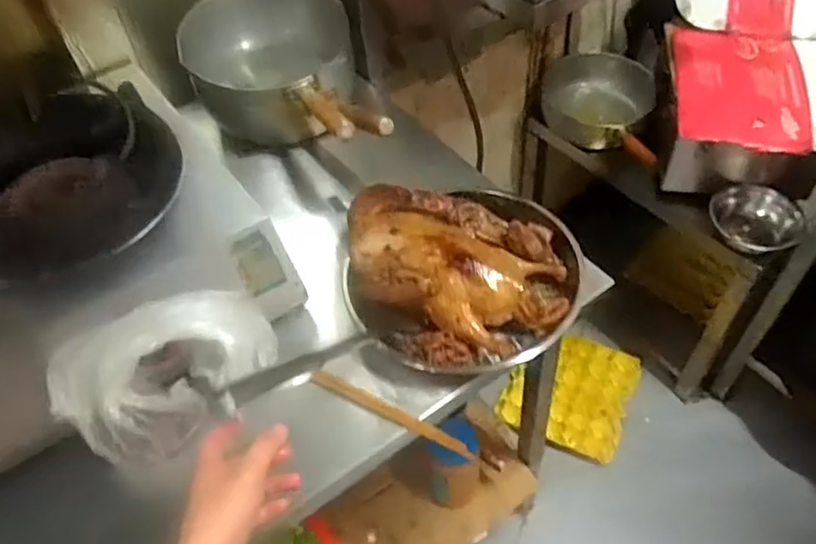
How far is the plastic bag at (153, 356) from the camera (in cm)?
66.5
